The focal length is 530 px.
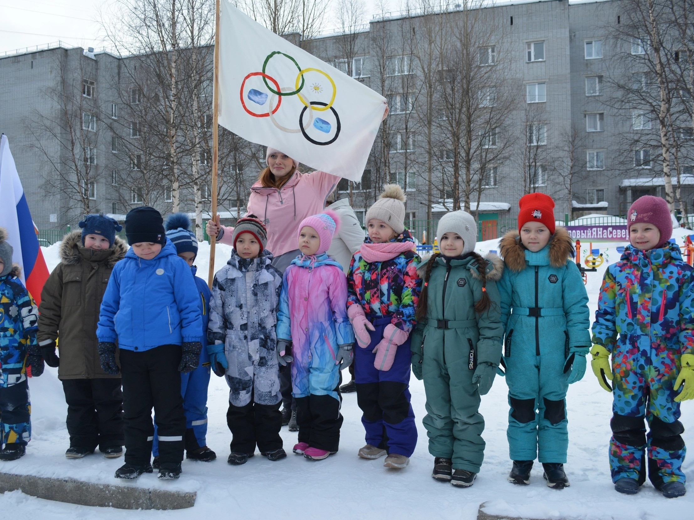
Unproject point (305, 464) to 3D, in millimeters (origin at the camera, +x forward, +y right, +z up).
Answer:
(3536, -276, -1362)

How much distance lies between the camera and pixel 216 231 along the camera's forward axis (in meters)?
3.93

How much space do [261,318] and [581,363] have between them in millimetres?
1984

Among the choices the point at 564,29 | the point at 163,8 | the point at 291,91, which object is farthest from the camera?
the point at 564,29

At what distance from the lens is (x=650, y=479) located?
3.13 m

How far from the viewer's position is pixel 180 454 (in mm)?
3303

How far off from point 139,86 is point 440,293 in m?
18.4

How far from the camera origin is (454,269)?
133 inches

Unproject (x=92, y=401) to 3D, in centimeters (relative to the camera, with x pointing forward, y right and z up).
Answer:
(376, -181, -101)

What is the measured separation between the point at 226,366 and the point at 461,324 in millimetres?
1553

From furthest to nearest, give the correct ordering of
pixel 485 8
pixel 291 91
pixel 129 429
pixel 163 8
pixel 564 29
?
1. pixel 564 29
2. pixel 485 8
3. pixel 163 8
4. pixel 291 91
5. pixel 129 429

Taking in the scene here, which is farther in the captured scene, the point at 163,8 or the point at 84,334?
the point at 163,8

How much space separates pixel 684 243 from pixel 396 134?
14.1 m

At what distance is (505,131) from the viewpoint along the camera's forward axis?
26.5 m

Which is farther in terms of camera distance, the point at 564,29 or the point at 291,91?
the point at 564,29

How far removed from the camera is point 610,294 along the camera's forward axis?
128 inches

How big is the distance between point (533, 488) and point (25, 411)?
11.4 ft

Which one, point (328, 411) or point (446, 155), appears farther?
point (446, 155)

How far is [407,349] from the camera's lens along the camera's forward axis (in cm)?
351

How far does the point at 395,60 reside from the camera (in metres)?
25.5

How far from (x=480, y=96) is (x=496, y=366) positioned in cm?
2261

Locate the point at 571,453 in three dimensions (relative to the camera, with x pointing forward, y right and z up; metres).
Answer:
(3.77, 1.58, -1.36)

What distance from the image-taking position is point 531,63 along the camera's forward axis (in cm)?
2974
